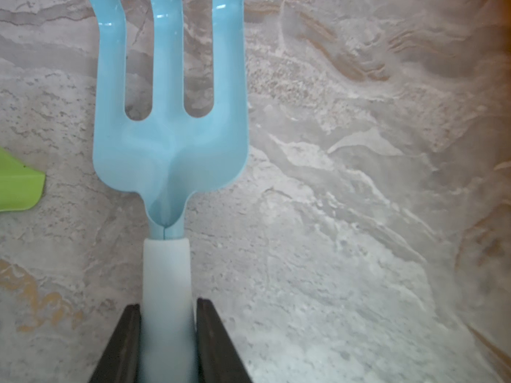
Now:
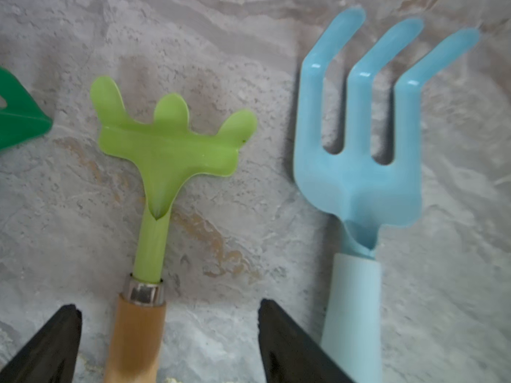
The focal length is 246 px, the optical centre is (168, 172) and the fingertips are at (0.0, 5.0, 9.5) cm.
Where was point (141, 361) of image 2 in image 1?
out of view
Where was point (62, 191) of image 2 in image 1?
out of view
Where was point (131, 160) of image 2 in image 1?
out of view
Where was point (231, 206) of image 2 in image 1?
[44, 241]
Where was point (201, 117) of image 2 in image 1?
[0, 144]
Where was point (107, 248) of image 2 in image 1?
out of view
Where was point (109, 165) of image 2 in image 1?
out of view
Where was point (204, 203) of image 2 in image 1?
[11, 244]
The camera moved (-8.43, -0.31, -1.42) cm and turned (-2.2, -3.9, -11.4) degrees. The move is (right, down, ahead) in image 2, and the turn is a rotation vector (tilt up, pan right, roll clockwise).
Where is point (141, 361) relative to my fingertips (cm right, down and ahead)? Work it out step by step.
Match in image 1: out of view, so can't triangulate
Depth by eye ≈ 10.0 cm
Right of the camera ≈ -1.1 cm
Down from the camera ≈ 7.2 cm
Offset = (right, down, depth) - fingertips = (-1.1, 7.2, 10.0) - (0.0, 5.0, 9.5) = (-1.1, 2.2, 0.5) cm
Would closing now pinch that exact spot? no
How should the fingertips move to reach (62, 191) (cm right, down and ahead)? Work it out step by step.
Match in image 1: out of view, so can't triangulate
Depth by eye ≈ 12.8 cm
Right of the camera = (x - centre x) * depth / focal length = (62 - 168) * 12.8 / 246 = -5.5 cm
Down from the camera = (y - centre y) * depth / focal length = (191 - 172) * 12.8 / 246 = 1.0 cm
Offset = (right, down, depth) - fingertips = (-5.5, 1.0, 12.8) - (0.0, 5.0, 9.5) = (-5.5, -4.0, 3.3) cm
Would closing now pinch that exact spot? no
